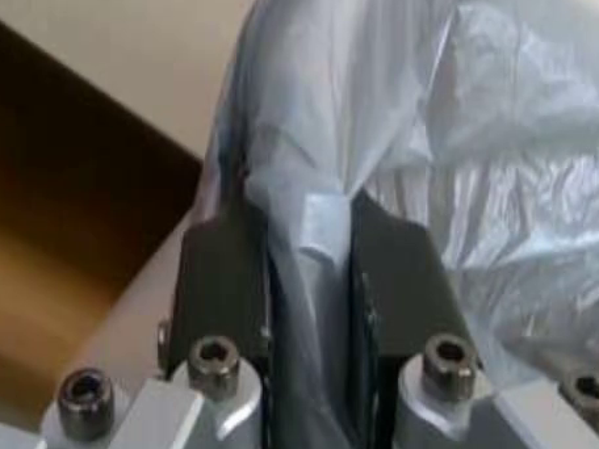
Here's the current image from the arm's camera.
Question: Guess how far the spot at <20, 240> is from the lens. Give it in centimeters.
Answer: Approximately 50.2 cm.

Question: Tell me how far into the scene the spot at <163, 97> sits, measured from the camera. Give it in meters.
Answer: Approximately 0.335 m.

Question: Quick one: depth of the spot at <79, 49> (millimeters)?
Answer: Approximately 314 mm.

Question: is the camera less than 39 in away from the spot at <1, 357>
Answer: Yes.

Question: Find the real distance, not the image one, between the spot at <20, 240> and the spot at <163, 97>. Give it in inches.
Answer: Approximately 9.3 in.

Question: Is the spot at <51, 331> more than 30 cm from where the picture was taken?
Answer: Yes.

